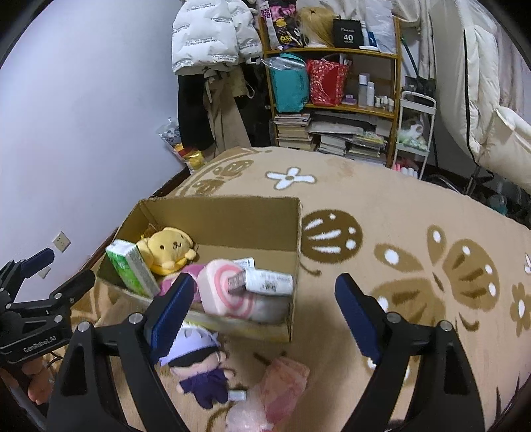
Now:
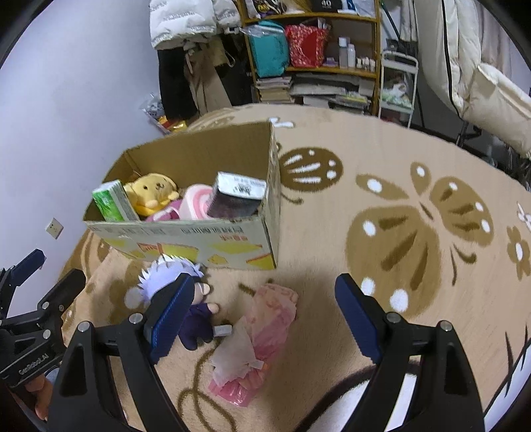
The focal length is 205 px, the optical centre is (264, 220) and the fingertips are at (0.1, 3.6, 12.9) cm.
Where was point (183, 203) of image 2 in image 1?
[202, 275]
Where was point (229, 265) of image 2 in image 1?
[245, 336]
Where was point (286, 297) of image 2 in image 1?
[299, 373]
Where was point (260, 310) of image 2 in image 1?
[273, 383]
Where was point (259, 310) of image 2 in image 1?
[273, 383]
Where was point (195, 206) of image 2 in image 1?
[217, 283]
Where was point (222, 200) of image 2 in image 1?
[247, 292]
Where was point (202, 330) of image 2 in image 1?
[217, 393]
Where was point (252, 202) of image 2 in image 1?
[278, 298]
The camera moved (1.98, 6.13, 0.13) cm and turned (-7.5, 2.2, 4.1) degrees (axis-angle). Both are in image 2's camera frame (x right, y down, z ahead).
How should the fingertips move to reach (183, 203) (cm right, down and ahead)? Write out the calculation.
Same point in image 1: (202, 275)
Lens distortion: too large to triangulate
Estimated depth ≈ 22.6 cm
Right of the camera ≈ -9.5 cm
Down from the camera ≈ -2.0 cm
Offset = (right, down, depth) − fingertips = (-9.5, -2.0, 22.6) − (0.1, 3.6, 12.9) = (-9.6, -5.6, 9.7) cm
Between the fingers? no
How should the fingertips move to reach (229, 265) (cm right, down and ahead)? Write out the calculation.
Same point in image 1: (245, 336)
Lens distortion: too large to triangulate
Estimated depth ≈ 23.7 cm
Right of the camera ≈ -4.2 cm
Down from the camera ≈ 5.3 cm
Offset = (right, down, depth) − fingertips = (-4.2, 5.3, 23.7) − (0.1, 3.6, 12.9) = (-4.3, 1.7, 10.8) cm
Between the fingers? no
